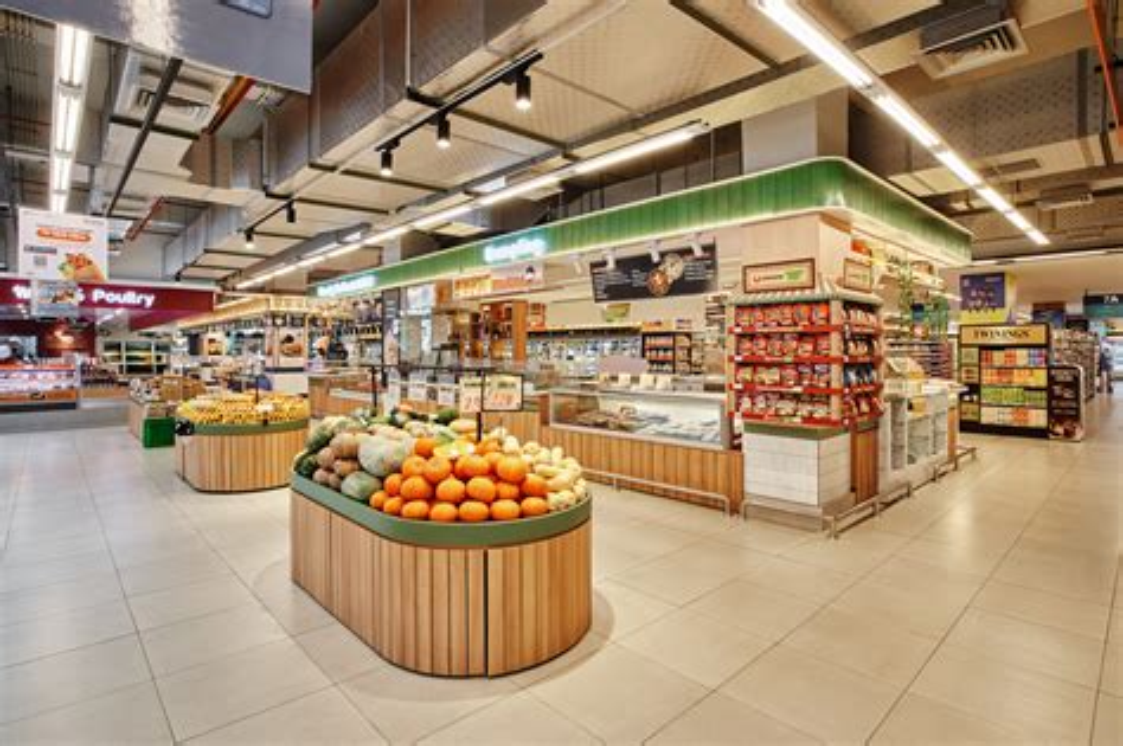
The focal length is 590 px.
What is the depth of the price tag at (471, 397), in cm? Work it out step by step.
Opposite edges: (469, 376), (469, 414)
Actual span ~ 26.1 cm
Span in pixels = 414 - 376 = 38 px
Distance from the camera = focal length * actual span / span in pixels = 590 * 26.1 / 38 = 405.2 cm
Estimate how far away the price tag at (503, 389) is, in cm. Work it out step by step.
Opposite edges: (483, 392), (524, 392)
Actual span ~ 29.1 cm
Span in pixels = 524 - 483 = 41 px
Distance from the camera = focal length * actual span / span in pixels = 590 * 29.1 / 41 = 418.8 cm
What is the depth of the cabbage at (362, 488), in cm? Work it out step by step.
Opposite edges: (344, 477), (375, 493)
Actual span ~ 19.8 cm
Span in pixels = sqrt((375 - 344)**2 + (493 - 477)**2) = 35 px
Distance from the camera = focal length * actual span / span in pixels = 590 * 19.8 / 35 = 333.8 cm
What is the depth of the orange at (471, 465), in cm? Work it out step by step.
Opposite edges: (454, 467), (491, 467)
Actual span ~ 20.3 cm
Span in pixels = 491 - 454 = 37 px
Distance from the camera = focal length * actual span / span in pixels = 590 * 20.3 / 37 = 323.7 cm
